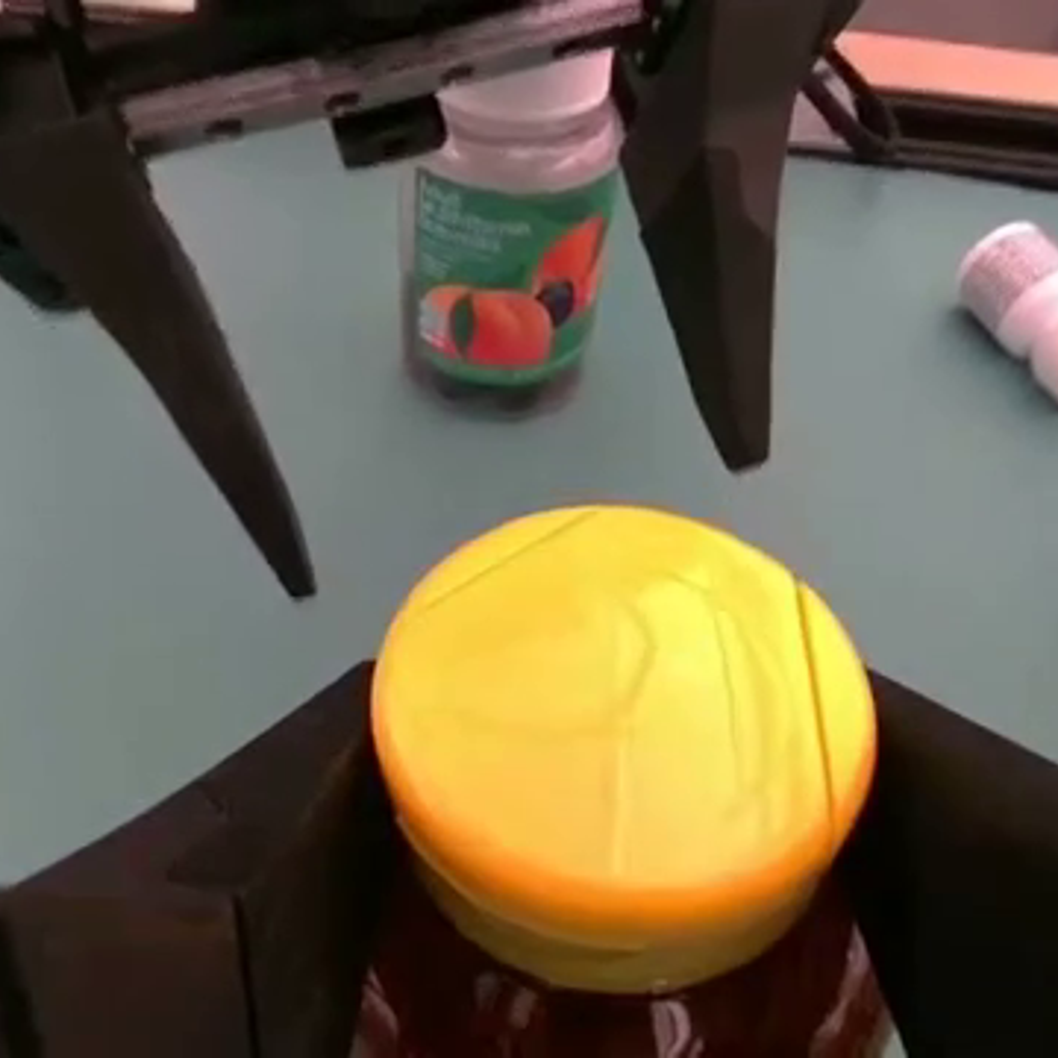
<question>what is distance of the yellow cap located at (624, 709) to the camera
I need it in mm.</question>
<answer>83</answer>
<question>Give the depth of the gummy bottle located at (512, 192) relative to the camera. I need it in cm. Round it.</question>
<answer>24</answer>
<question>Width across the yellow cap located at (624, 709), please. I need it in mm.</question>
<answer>43</answer>
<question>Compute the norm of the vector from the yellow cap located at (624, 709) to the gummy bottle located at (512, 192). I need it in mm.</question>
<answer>188</answer>
